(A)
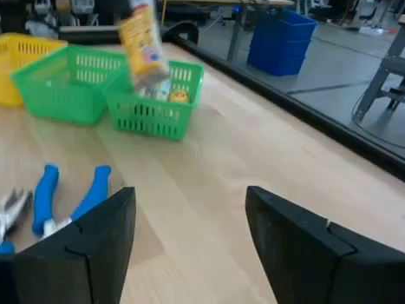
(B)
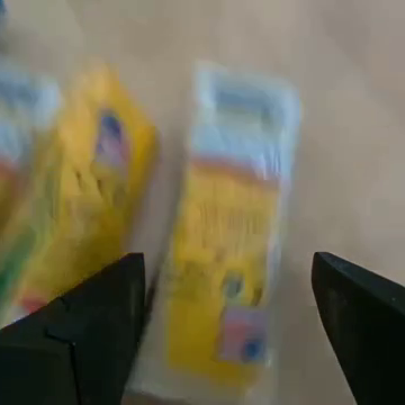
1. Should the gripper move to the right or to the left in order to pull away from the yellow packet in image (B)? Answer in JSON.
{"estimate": "right"}
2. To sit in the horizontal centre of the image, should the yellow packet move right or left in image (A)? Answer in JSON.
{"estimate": "right"}
